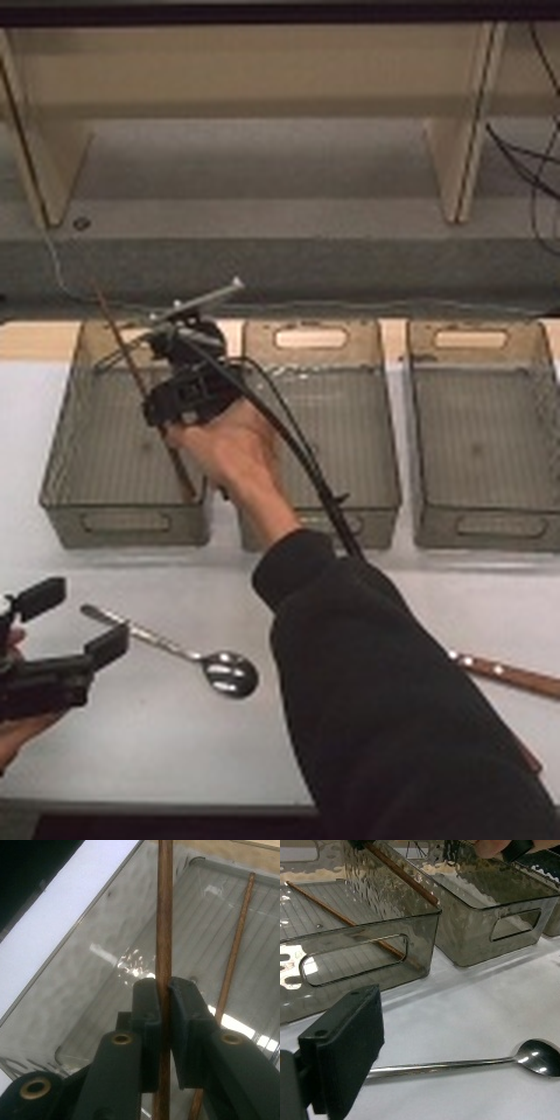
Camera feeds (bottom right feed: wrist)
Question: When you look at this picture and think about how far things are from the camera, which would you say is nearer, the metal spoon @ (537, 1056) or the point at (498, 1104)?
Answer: That's the point at (498, 1104).

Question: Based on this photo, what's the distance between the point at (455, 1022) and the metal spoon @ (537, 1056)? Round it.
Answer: Best guess: 8 cm.

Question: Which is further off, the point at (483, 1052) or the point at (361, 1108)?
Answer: The point at (483, 1052) is further away.

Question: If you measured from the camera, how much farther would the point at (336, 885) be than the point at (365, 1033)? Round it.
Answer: Around 32 cm deeper.

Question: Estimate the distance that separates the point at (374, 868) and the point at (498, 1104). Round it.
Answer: It comes to 29 cm.

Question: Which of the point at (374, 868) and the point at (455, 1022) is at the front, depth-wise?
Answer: That's the point at (455, 1022).

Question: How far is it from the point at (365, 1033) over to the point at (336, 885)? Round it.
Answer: Estimated: 38 cm.

